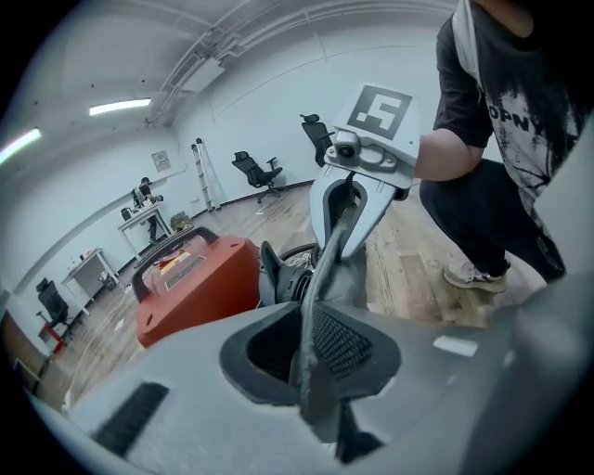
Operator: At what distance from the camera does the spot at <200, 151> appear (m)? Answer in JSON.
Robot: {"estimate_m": 2.79}
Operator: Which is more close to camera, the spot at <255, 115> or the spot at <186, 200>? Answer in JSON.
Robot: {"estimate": "spot at <255, 115>"}
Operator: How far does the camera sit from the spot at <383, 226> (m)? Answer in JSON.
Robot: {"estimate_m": 0.86}
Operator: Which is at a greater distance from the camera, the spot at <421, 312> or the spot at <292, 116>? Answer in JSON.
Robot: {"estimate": "spot at <292, 116>"}
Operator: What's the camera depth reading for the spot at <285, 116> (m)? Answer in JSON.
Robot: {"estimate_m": 2.06}
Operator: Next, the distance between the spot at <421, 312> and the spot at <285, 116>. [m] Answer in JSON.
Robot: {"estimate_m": 3.04}
